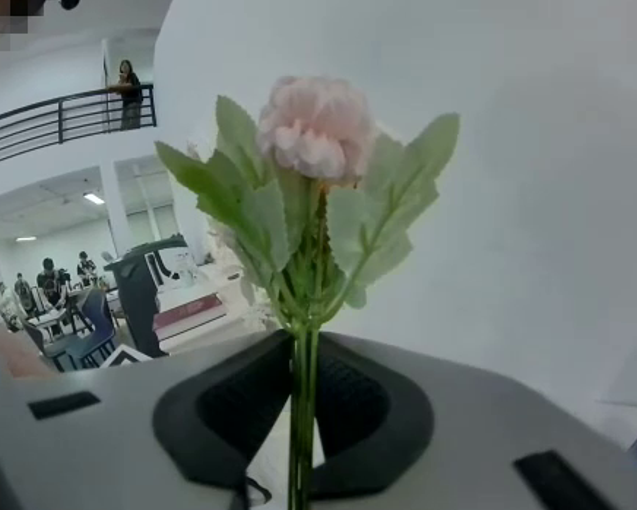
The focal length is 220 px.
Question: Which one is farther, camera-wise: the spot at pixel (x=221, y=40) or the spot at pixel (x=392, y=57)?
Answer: the spot at pixel (x=221, y=40)

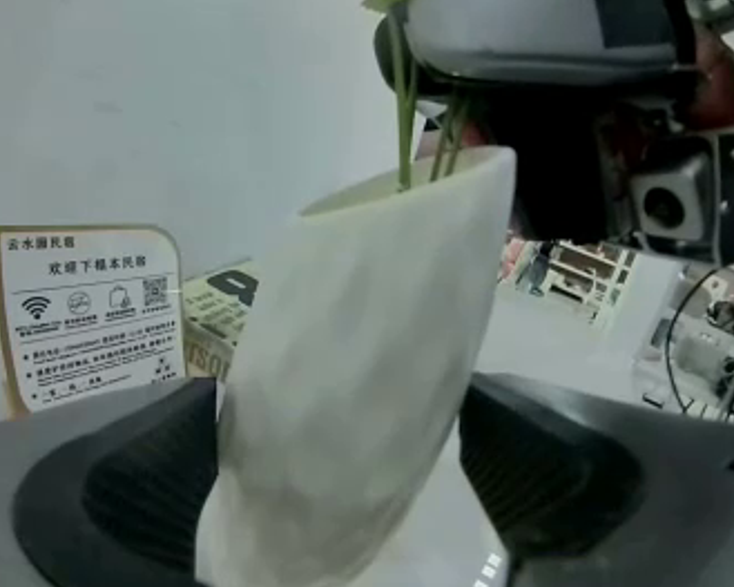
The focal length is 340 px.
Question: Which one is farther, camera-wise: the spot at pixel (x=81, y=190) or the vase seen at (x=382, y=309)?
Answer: the spot at pixel (x=81, y=190)

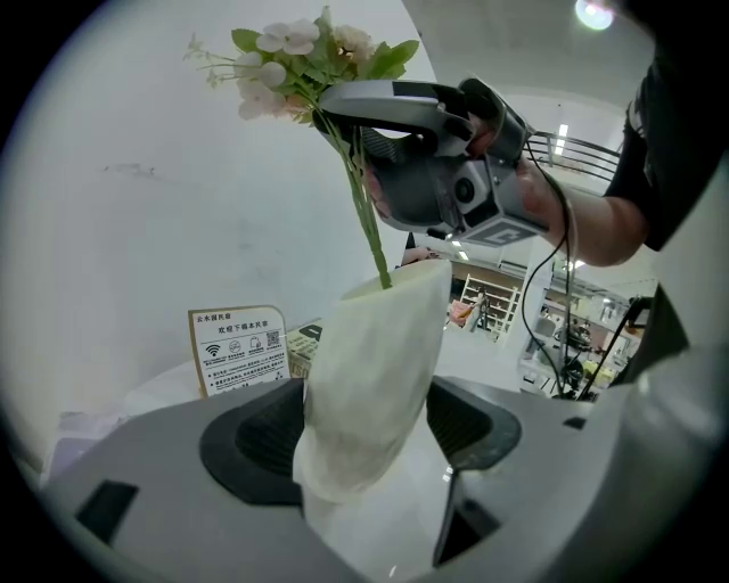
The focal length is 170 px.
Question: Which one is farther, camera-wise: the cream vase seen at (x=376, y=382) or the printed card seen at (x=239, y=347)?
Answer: the printed card

